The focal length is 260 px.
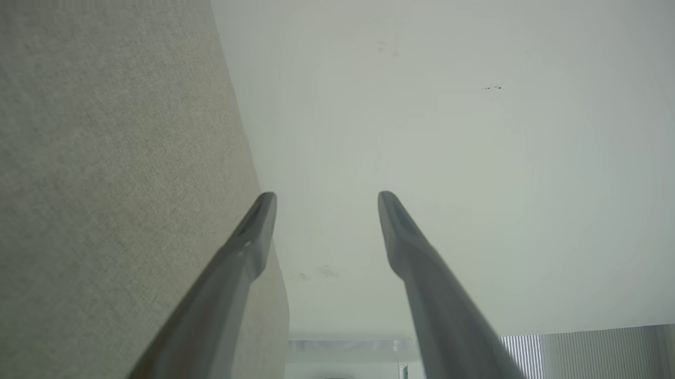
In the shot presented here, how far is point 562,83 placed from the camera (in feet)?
1.77

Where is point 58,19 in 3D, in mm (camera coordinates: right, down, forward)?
(-152, -89, 130)

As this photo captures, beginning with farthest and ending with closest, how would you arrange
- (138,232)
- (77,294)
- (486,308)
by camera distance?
(486,308)
(138,232)
(77,294)

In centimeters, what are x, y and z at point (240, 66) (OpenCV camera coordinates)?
(-19.6, -23.5, 52.4)

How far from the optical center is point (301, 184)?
69.6cm

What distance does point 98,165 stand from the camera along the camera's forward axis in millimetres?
154

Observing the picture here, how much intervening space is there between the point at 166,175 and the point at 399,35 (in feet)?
1.58

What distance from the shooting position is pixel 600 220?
78.0 cm

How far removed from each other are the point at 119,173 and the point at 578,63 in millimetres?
783

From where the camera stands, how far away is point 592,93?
54.9cm

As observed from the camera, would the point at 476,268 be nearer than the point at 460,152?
No

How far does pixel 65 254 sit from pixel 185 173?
0.12 m

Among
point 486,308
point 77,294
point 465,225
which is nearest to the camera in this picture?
point 77,294

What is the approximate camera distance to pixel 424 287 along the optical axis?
6.8 cm

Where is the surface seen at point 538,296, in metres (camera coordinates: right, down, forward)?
(0.807, 0.462, 0.985)

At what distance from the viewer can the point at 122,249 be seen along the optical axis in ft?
0.55

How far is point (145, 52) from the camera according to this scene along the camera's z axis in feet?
0.64

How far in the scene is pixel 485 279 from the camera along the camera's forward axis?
0.94 meters

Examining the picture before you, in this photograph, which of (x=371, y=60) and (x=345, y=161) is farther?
(x=345, y=161)

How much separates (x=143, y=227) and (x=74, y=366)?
0.291ft

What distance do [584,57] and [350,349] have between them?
1.32m

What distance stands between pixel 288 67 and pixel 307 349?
1230 mm

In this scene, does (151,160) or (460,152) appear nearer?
(151,160)
